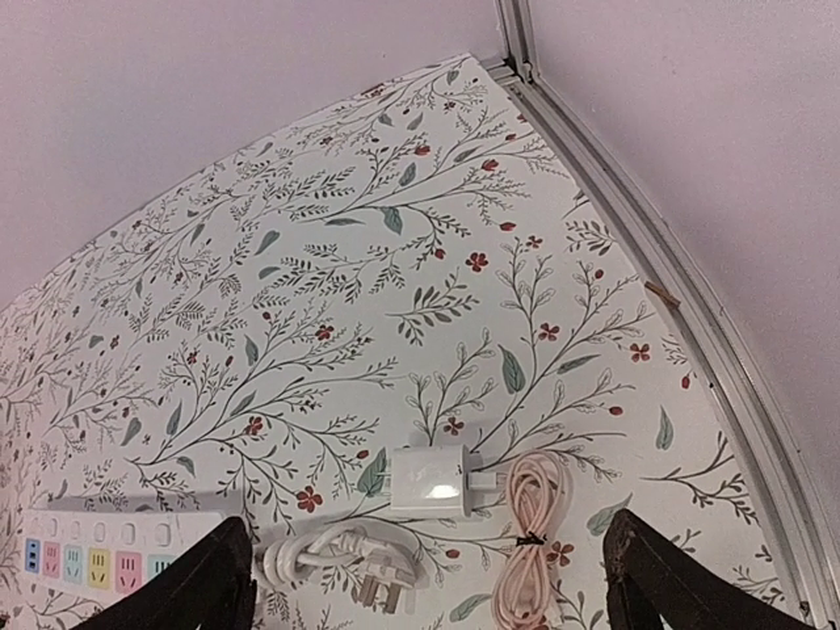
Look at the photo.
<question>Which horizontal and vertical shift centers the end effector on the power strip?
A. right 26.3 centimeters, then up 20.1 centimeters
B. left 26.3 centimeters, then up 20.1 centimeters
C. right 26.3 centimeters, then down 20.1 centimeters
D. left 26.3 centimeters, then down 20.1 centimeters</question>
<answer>D</answer>
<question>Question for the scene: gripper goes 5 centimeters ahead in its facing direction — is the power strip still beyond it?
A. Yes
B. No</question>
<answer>A</answer>
